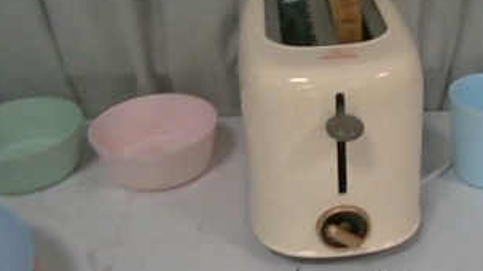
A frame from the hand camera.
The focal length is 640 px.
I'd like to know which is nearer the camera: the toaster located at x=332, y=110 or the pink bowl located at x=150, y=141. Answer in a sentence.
Between the toaster located at x=332, y=110 and the pink bowl located at x=150, y=141, the one closer to the camera is the toaster.
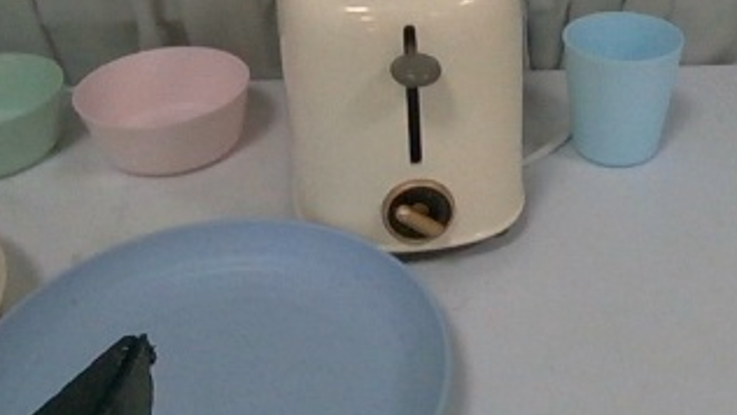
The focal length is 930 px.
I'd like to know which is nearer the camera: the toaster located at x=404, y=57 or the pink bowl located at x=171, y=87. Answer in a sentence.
Between the toaster located at x=404, y=57 and the pink bowl located at x=171, y=87, the one closer to the camera is the toaster.
